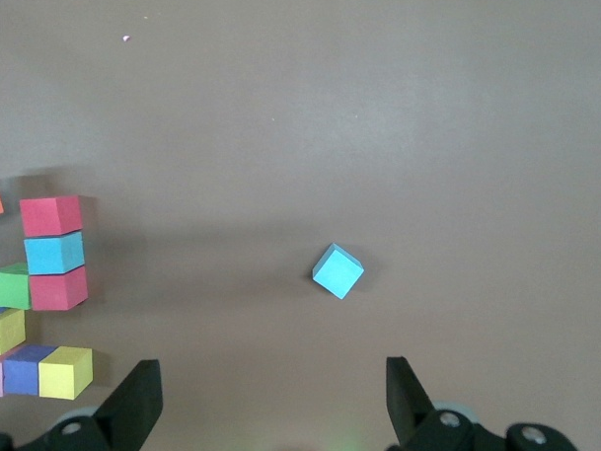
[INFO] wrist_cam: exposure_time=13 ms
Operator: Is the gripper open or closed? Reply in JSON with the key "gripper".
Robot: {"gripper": "open"}
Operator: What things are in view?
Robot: There are colourful blocks on a plain greyish surface and the black fingers of a gripper.
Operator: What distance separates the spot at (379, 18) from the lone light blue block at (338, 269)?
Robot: roughly 40.7 cm
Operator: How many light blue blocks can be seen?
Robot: Two light blue blocks
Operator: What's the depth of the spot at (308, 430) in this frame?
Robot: roughly 71.5 cm
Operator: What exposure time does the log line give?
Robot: The log line gives an exposure time of 13 ms.
